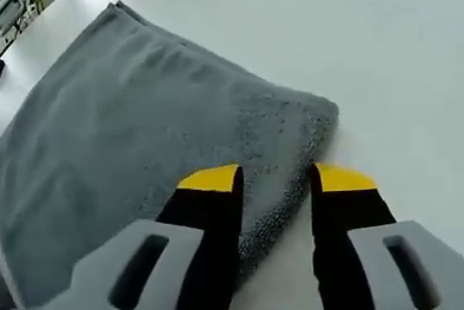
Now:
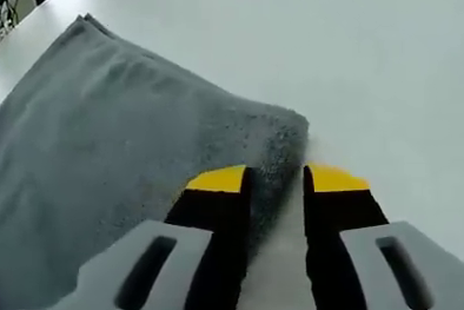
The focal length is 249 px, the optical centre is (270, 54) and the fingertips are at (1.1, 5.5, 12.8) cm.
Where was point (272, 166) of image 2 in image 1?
[304, 149]
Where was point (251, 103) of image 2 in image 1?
[286, 90]
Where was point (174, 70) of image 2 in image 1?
[211, 58]
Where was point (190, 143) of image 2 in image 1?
[229, 130]
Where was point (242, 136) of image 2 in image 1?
[277, 121]
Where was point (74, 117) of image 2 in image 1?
[113, 103]
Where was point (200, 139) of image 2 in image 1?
[239, 126]
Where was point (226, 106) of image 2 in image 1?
[262, 94]
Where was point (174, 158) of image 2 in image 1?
[214, 145]
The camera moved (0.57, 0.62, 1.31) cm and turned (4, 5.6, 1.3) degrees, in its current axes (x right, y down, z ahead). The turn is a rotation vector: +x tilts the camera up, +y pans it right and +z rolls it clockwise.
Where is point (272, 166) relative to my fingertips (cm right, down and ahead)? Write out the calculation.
Same point in image 1: (304, 149)
Lens distortion: small
Corrected for the turn = (304, 149) rotated by (-4, -5.6, -1.3) degrees = (282, 168)
Disparity in x = 282 - 272 = 10 px
Pixels from centre = 282 - 270 = 12 px
Depth = (focal length · move right - pixels from centre · move ahead) / disparity = (249 · 0.57 - 12 · 1.31) / 10 = (141.93 - 15.72) / 10 = 126.21 / 10 = 12.6 cm
Right of the camera ≈ 0.1 cm
Down from the camera ≈ 6.1 cm
Offset = (right, down, depth) - fingertips = (0.1, 6.1, 12.6) - (1.1, 5.5, 12.8) = (-1.0, 0.6, -0.2) cm
Is that point where the fingertips would close? yes
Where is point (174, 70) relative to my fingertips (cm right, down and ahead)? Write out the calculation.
Same point in image 1: (211, 58)
Lens distortion: too large to triangulate
Depth ≈ 19.4 cm
Right of the camera ≈ -7.9 cm
Down from the camera ≈ 1.2 cm
Offset = (right, down, depth) - fingertips = (-7.9, 1.2, 19.4) - (1.1, 5.5, 12.8) = (-9.0, -4.3, 6.6) cm
Is that point where the fingertips would close? no
